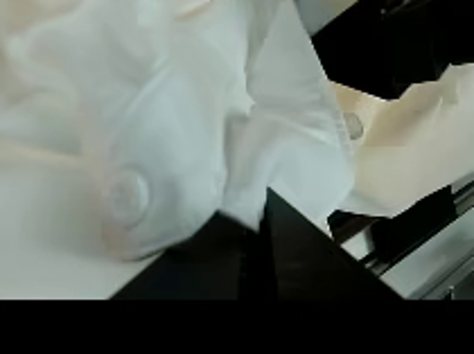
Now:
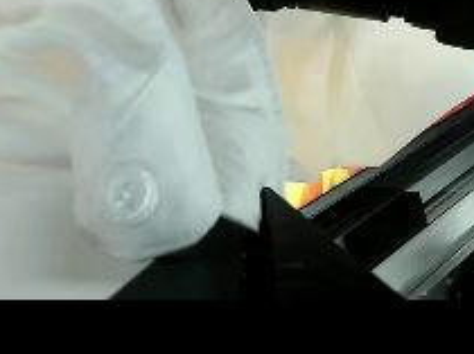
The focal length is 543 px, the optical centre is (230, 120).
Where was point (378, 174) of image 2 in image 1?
hidden
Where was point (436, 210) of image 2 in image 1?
[467, 202]
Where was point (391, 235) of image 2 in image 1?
[419, 227]
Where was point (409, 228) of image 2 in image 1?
[438, 220]
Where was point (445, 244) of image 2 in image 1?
out of view
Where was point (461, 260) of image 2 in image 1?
out of view
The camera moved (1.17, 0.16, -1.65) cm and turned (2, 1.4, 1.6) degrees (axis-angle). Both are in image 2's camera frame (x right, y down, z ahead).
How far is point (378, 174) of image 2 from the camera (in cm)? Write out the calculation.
Same point in image 1: hidden, so can't triangulate
Depth by eye ~ 52.5 cm
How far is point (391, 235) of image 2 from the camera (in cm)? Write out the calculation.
Same point in image 1: (419, 227)
Lens distortion: small
With the camera's turn undone = (419, 227) rotated by (-2, -1.4, -1.6) degrees = (409, 241)
Parallax in x = 409 - 391 = 18 px
Pixels from centre = 409 - 230 = 179 px
Depth = (focal length * move right - pixels from centre * move ahead) / parallax = (543 * 1.17 - 179 * (-1.65)) / 18 = (635.31 - (-295.35)) / 18 = 930.66 / 18 = 51.7 cm
